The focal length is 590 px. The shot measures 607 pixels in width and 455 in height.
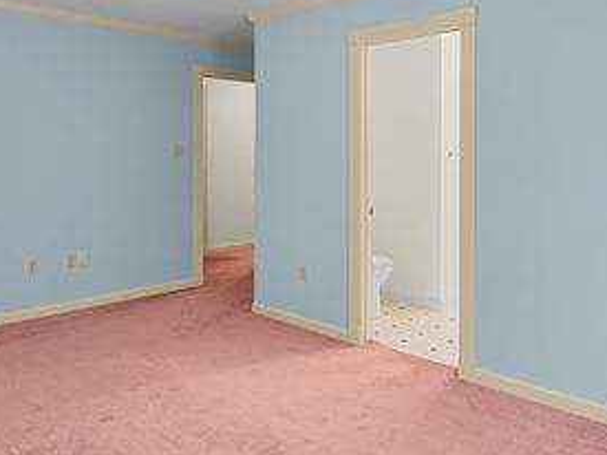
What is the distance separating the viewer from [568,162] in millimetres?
2980

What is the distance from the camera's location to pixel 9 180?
4252 millimetres

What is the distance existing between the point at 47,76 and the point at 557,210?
12.1ft

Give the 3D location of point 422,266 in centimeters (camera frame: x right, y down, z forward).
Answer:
(98, 29, 504)

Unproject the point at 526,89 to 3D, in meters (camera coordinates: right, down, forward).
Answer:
(1.16, -0.74, 3.08)

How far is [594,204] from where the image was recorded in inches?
115

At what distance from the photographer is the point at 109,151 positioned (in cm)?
481

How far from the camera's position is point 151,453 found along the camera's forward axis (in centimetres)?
260

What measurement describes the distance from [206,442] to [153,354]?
121 cm

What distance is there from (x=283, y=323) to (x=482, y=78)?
91.4 inches

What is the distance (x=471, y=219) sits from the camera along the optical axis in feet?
11.0

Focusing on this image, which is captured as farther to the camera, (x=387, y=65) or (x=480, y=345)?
(x=387, y=65)

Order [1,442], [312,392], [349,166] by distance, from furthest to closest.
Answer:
[349,166]
[312,392]
[1,442]

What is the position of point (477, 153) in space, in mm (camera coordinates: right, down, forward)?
(958, -430, 3290)

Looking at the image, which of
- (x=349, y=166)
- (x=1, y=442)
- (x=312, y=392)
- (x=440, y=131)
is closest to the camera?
(x=1, y=442)

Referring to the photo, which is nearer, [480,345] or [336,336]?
[480,345]

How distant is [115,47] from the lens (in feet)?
15.5

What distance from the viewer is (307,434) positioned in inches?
112

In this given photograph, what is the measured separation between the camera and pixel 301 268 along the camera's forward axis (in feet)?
14.5

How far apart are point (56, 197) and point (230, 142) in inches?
138

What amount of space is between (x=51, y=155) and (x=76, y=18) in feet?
3.64

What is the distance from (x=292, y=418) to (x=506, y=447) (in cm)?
96
